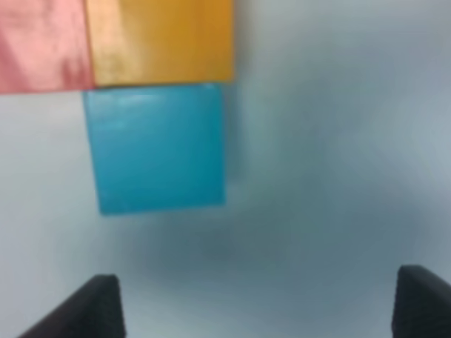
Can you tell me the distance from the gripper's fingers to the red block seen at column 45, row 57?
Options: 0.089 m | 0.182 m | 0.375 m
0.089 m

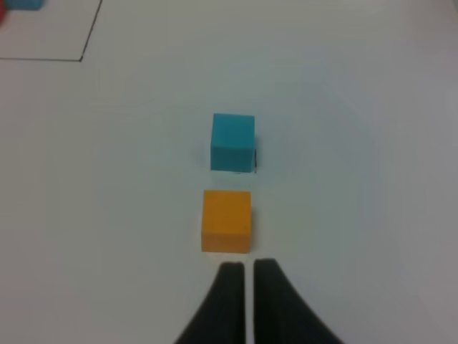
Can you tell me the distance from the gripper's fingers to the small blue cube seen at column 232, row 132?
Options: 0.299 m | 0.440 m | 0.648 m
0.299 m

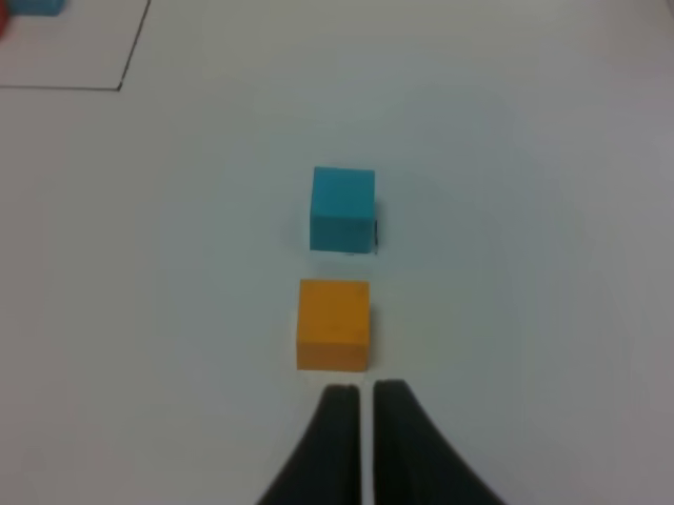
Can you tell me the distance from the gripper's fingers to the orange block seen at column 333, row 318?
Options: 0.239 m | 0.485 m
0.239 m

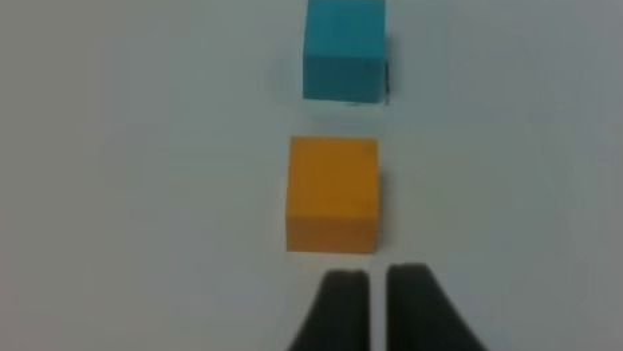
Can you tell me the distance from the gripper's fingers to the orange block seen at column 332, row 182?
Options: 0.240 m | 0.503 m
0.240 m

